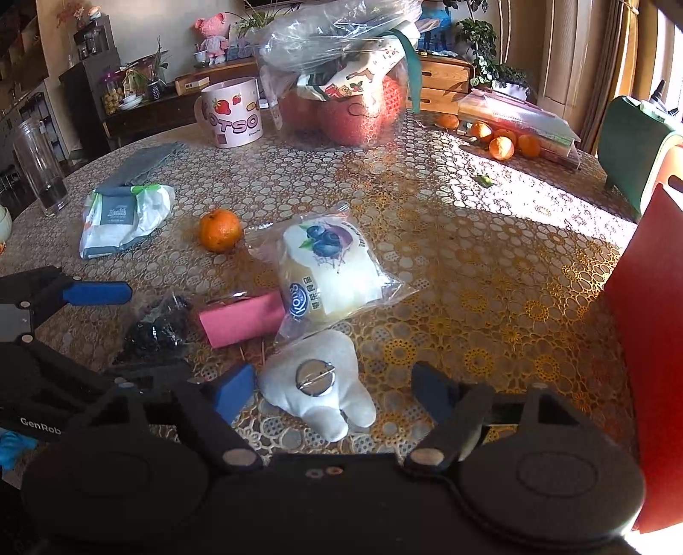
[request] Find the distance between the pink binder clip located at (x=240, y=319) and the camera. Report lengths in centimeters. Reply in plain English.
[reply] The range from the camera to the pink binder clip located at (x=240, y=319) is 18 cm.
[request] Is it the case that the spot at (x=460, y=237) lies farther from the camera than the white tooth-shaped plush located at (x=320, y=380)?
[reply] yes
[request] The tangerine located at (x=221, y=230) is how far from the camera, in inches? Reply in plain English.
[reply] Along the camera's viewing axis, the tangerine located at (x=221, y=230) is 9 in out.
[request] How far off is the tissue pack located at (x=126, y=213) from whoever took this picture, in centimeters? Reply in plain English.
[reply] Relative to the camera, the tissue pack located at (x=126, y=213) sits at a depth of 26 cm.
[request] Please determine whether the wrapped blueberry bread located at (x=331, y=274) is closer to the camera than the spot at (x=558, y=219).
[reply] yes
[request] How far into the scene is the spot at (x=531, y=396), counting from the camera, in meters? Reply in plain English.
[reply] In this image, the depth of the spot at (x=531, y=396) is roughly 0.08 m.
